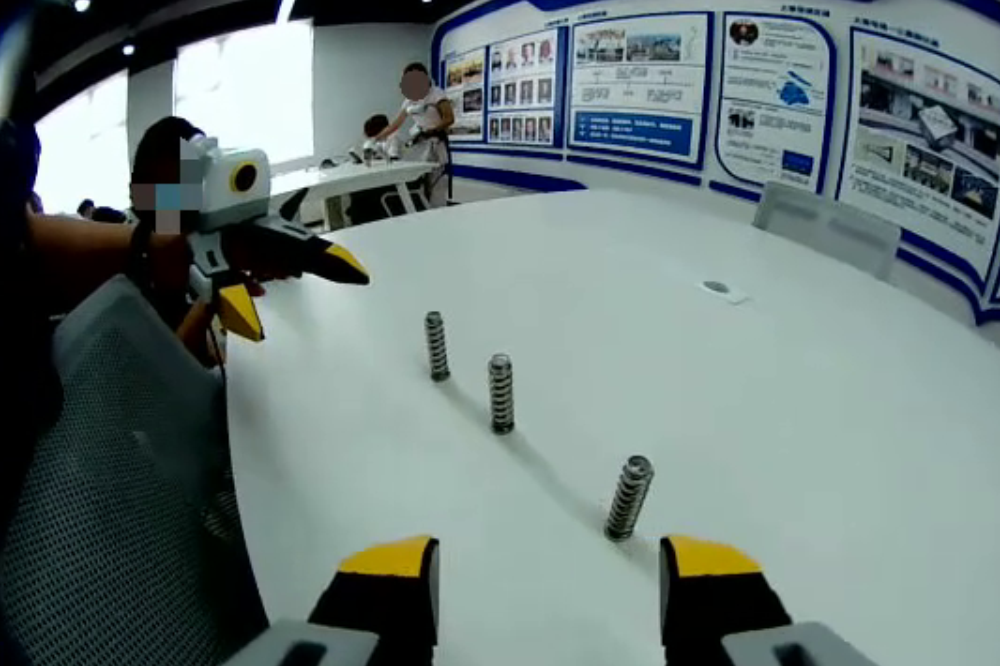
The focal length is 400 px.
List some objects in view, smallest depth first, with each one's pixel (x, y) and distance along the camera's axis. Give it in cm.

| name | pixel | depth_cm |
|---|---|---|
| metal spring | [636, 475] | 17.1 |
| metal spring | [500, 372] | 24.6 |
| metal spring | [434, 327] | 29.7 |
| gray mesh chair | [847, 233] | 77.8 |
| white table | [342, 179] | 181.5 |
| gray mesh chair | [391, 201] | 223.1 |

